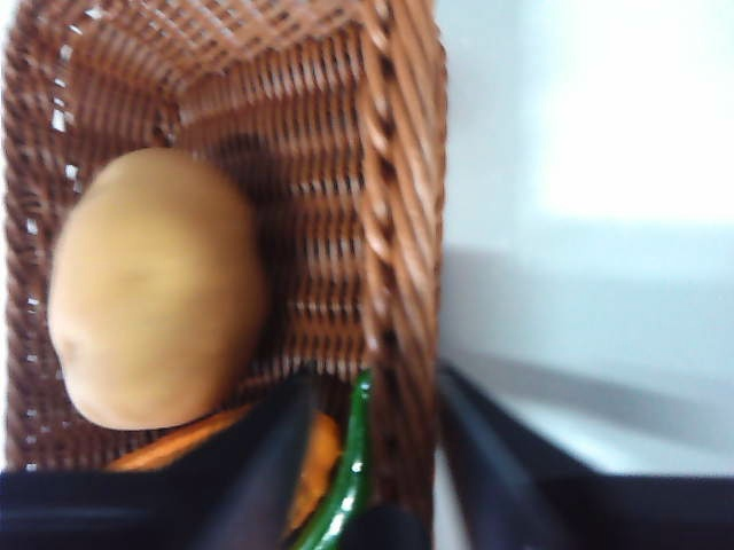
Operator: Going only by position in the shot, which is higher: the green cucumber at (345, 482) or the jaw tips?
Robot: the jaw tips
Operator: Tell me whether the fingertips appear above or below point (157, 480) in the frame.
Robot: above
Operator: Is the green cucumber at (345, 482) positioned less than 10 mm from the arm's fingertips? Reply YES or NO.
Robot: NO
